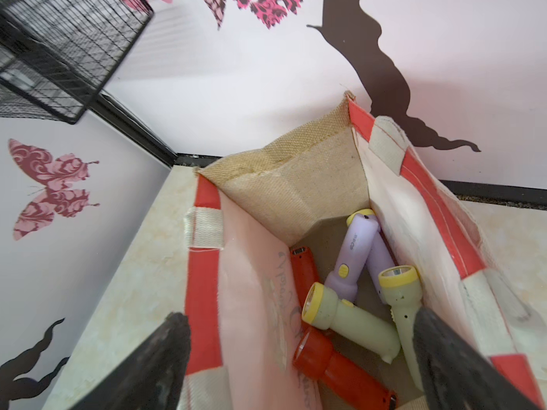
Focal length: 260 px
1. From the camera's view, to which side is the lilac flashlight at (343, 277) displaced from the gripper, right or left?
right
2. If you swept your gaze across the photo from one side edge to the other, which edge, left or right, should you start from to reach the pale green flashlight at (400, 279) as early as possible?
right
